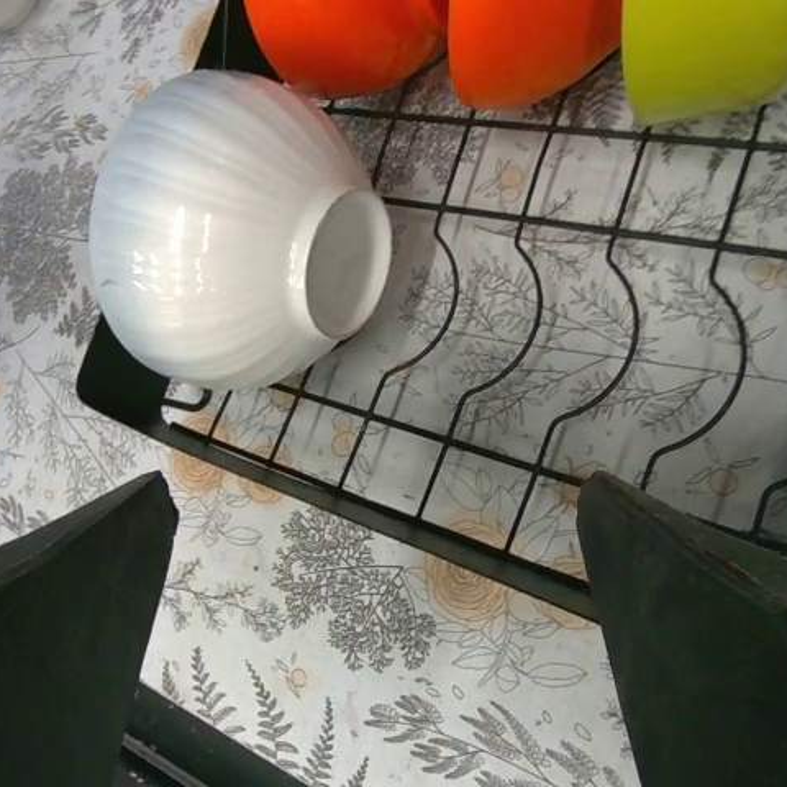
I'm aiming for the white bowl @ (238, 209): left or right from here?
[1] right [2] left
2
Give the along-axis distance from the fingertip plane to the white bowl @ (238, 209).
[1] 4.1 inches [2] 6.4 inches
1
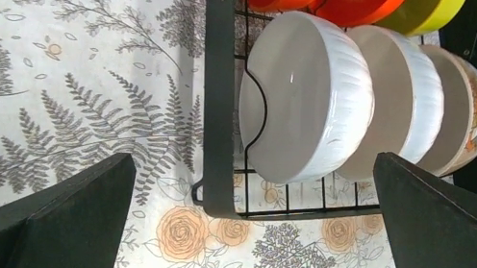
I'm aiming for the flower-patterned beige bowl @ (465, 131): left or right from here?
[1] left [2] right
2
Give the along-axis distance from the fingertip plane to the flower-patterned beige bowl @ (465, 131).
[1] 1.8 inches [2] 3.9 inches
2
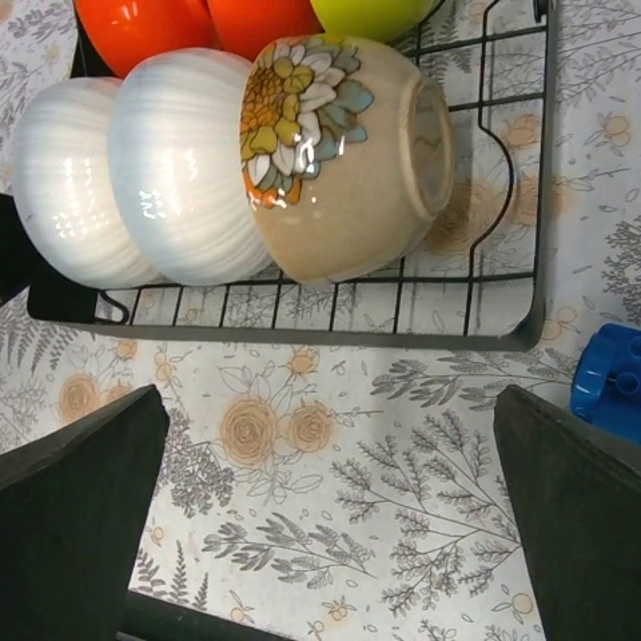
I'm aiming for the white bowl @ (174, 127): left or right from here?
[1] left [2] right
1
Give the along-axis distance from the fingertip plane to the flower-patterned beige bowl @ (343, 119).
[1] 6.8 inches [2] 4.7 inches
2
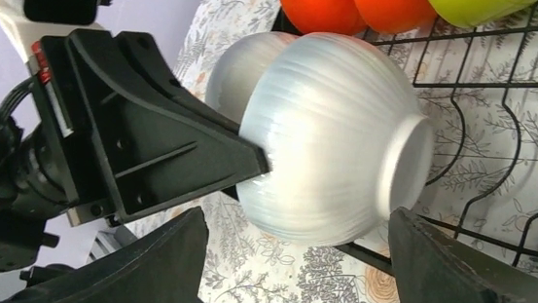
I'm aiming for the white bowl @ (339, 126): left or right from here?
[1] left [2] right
2
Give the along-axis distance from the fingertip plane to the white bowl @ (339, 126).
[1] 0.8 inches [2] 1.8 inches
2
